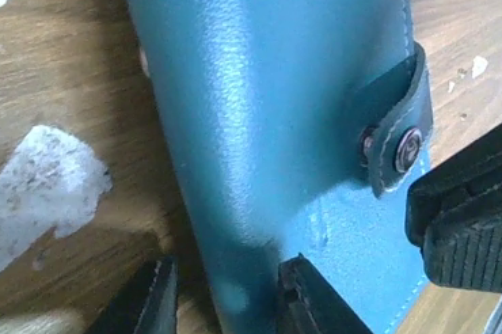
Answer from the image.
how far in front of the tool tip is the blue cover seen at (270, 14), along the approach 0.005 m
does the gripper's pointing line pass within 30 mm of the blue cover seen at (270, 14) no
